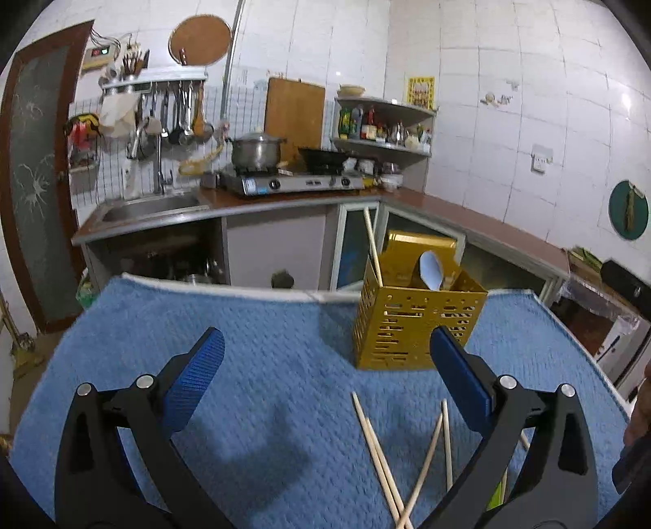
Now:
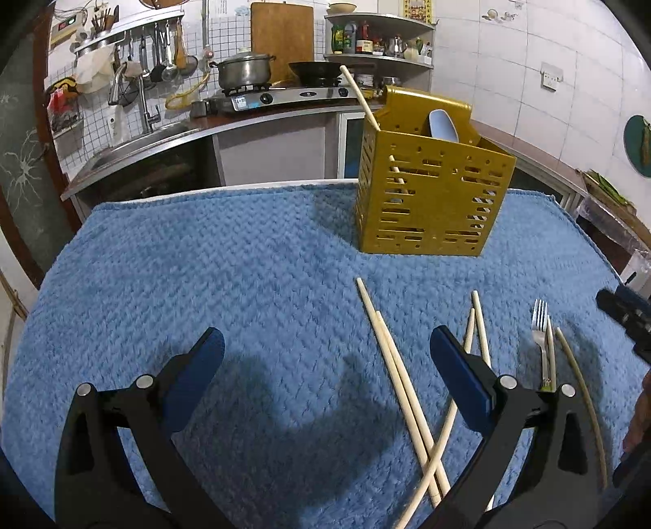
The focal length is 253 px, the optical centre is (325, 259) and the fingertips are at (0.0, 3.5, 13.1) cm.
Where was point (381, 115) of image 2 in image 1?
[383, 260]
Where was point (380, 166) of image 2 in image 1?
[378, 311]
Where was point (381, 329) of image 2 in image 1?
[368, 431]
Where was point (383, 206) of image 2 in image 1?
[378, 338]
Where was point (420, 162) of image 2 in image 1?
[409, 307]
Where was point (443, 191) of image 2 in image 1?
[425, 325]
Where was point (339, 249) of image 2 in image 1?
[340, 368]
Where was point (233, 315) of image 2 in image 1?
[258, 417]
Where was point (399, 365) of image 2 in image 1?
[381, 456]
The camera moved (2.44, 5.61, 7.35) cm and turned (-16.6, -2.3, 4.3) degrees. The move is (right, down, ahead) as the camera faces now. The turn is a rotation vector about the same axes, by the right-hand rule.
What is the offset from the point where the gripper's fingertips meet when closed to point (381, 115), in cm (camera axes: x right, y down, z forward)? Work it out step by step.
In image 1: (383, 260)
Lens distortion: too large to triangulate
Depth by eye ≈ 23.2 cm
Right of the camera ≈ 5.9 cm
Down from the camera ≈ -15.4 cm
From the fingertips = (right, down, depth) - fingertips = (5.9, -15.4, 23.2) - (0.0, 3.5, 13.1) = (5.9, -18.9, 10.1) cm
Is that point where the fingertips would close? no
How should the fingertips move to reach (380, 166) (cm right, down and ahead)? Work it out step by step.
In image 1: (378, 311)
Lens distortion: too large to triangulate
Depth by eye ≈ 20.1 cm
Right of the camera ≈ 4.7 cm
Down from the camera ≈ -8.0 cm
From the fingertips = (right, down, depth) - fingertips = (4.7, -8.0, 20.1) - (0.0, 3.5, 13.1) = (4.7, -11.5, 7.0) cm
Is that point where the fingertips would close? no
